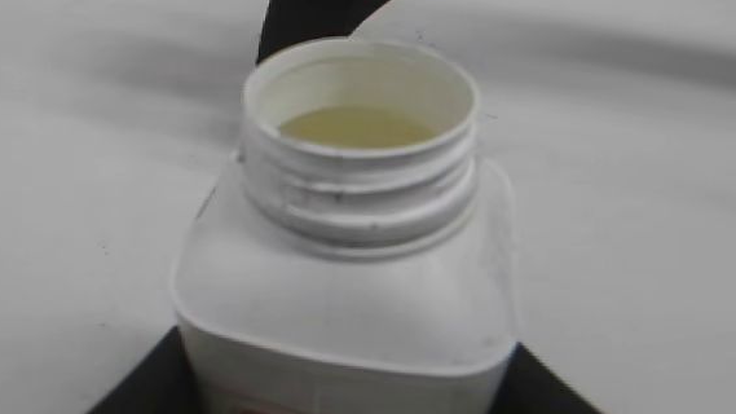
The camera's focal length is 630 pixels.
What distance is the bottle at <343, 296> from the robot's fingertips? Measure in centimeters. Leave out the unit.
3.3
